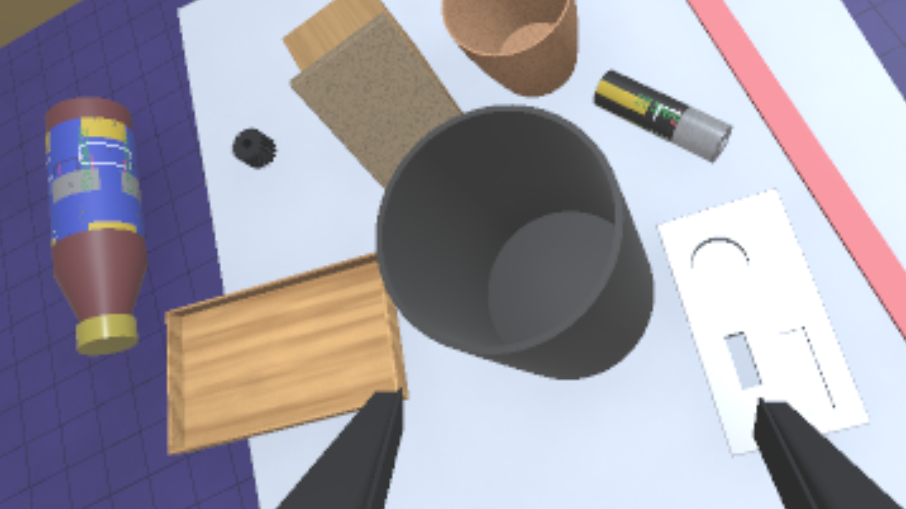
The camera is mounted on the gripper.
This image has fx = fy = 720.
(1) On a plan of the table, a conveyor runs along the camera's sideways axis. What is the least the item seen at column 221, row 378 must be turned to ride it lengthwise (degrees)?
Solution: 10 deg
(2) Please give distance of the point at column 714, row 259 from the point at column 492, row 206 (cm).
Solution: 11.2 cm
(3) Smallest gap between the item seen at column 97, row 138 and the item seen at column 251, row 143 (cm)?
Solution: 6.6 cm
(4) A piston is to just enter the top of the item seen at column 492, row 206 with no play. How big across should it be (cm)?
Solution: 8.5 cm
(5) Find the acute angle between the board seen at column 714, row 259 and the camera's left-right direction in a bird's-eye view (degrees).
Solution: 78 deg
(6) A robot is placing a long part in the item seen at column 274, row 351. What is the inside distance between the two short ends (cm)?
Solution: 13.2 cm
